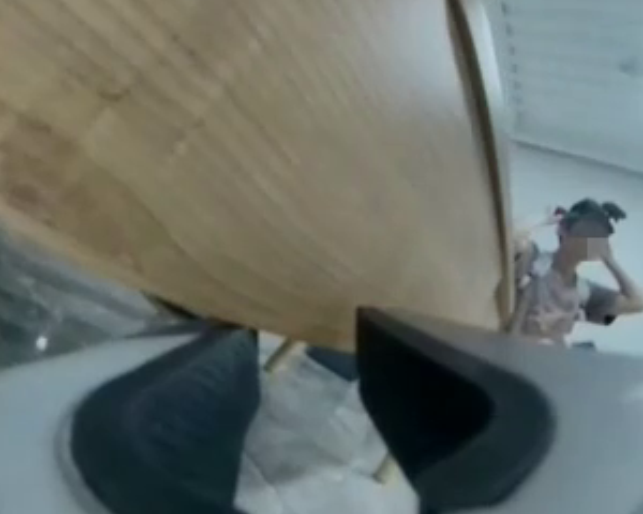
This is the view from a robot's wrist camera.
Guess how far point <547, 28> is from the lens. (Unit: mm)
1890mm.
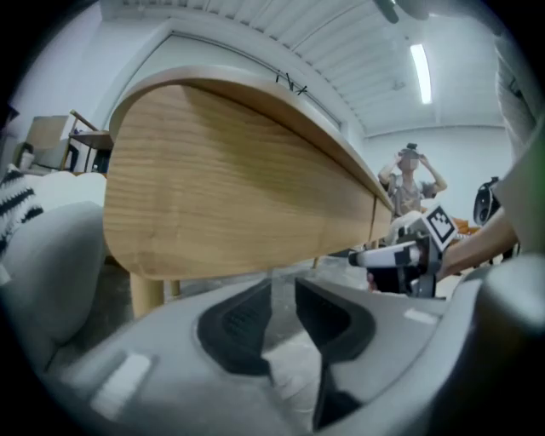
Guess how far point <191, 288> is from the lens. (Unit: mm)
447mm.
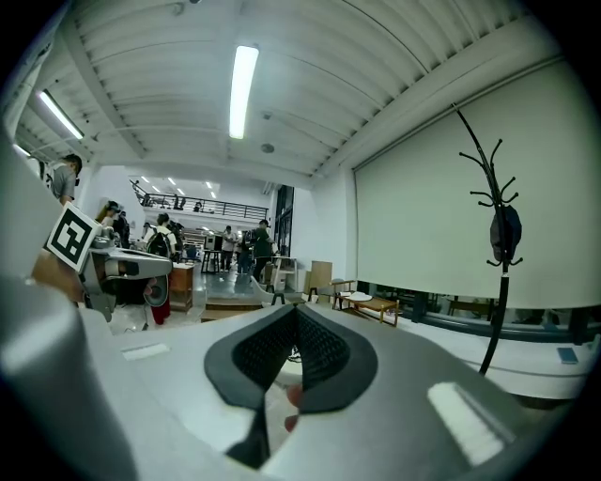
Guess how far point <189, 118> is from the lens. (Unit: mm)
1392mm.
